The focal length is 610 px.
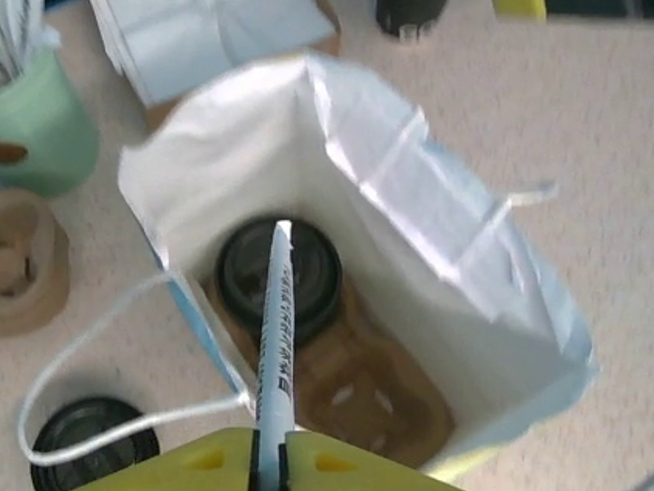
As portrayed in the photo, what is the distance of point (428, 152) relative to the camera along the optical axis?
0.305 meters

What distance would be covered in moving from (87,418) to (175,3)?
0.414 m

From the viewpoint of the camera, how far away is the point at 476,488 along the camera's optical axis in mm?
487

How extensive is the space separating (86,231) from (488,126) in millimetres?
407

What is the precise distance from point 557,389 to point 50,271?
355 mm

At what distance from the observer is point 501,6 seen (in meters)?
0.302

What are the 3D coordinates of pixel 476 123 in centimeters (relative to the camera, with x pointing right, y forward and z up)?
(14.8, 62.0, 12.3)

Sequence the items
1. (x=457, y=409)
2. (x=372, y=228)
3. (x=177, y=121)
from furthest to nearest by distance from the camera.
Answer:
(x=457, y=409) > (x=372, y=228) > (x=177, y=121)

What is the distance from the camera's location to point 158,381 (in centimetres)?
49.9

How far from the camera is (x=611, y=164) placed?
24.01 inches

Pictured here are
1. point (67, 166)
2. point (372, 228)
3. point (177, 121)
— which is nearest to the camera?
point (177, 121)

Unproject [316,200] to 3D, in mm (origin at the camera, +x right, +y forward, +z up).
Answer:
(-8, 445, 33)

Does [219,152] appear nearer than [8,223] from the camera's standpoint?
Yes

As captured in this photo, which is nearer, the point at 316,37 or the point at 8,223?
the point at 8,223

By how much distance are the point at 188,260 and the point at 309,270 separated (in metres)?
0.090

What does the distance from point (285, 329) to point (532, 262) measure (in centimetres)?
16.5

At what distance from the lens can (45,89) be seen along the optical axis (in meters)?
0.456

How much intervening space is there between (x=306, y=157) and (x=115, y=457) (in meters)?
0.262

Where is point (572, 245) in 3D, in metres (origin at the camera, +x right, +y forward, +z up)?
(0.222, 0.574, 0.000)

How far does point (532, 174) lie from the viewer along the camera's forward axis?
60.1 centimetres

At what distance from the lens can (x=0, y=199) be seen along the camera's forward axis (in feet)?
1.498

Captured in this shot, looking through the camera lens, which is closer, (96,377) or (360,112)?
(360,112)

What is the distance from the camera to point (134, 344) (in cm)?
50.9
